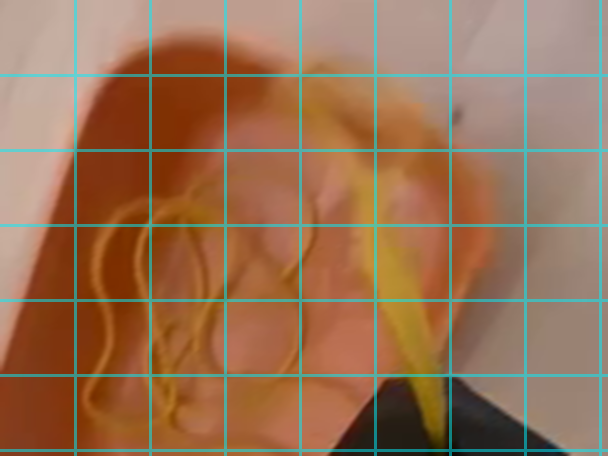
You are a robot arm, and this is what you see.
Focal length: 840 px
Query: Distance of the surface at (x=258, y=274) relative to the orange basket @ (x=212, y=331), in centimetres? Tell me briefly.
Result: approx 2.4 cm
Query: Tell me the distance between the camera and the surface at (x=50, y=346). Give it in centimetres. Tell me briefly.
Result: 23.1 cm from the camera.
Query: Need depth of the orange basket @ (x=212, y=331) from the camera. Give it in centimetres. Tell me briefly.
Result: About 26.2 cm.
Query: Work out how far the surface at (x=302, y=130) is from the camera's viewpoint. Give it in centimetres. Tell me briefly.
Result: That's 25.2 cm.
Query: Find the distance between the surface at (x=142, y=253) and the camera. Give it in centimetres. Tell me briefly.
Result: The camera is 25.6 cm from the surface at (x=142, y=253).
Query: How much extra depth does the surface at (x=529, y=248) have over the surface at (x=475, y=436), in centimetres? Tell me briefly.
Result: 15.8 cm more distance.
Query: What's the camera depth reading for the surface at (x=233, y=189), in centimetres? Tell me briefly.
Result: Maybe 25.8 cm.
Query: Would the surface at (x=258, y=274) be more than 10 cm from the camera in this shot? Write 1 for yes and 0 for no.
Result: 1
